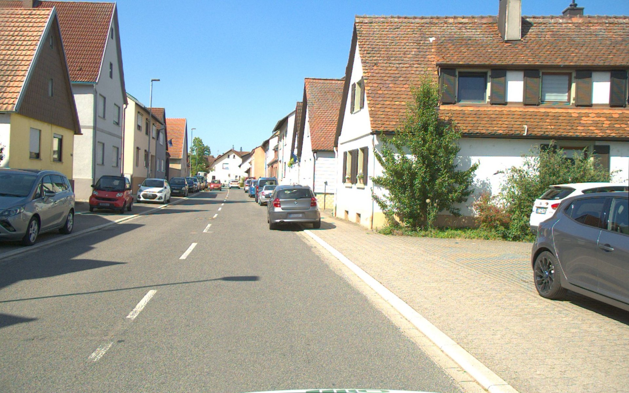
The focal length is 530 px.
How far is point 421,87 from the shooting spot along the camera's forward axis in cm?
1658

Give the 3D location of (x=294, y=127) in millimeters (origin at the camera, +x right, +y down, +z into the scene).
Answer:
(-2040, -5175, 43442)

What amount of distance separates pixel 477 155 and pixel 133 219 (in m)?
13.0

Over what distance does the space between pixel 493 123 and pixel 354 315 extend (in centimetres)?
1287

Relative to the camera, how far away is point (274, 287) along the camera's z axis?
759 cm

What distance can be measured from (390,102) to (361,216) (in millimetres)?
4342

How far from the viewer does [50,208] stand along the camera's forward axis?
12.9 m

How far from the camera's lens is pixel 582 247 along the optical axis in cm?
645

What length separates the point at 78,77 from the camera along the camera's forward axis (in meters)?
30.5

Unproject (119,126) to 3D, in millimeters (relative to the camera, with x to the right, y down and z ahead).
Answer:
(-14163, -4510, 37435)

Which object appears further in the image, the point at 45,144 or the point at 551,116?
the point at 45,144

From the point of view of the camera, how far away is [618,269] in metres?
5.81

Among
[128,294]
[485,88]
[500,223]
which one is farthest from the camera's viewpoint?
[485,88]

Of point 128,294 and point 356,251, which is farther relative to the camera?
point 356,251

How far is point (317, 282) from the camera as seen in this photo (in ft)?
26.3

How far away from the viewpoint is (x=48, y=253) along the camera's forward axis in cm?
1096

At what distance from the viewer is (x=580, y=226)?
6641 millimetres

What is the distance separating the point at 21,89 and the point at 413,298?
19328 mm

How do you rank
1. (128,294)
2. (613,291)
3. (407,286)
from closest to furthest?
(613,291) → (128,294) → (407,286)

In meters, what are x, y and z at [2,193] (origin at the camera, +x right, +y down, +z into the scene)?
(-6.94, -0.01, 11.57)

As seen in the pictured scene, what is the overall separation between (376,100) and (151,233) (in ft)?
28.0

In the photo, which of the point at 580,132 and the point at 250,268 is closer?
the point at 250,268

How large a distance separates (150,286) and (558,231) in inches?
223
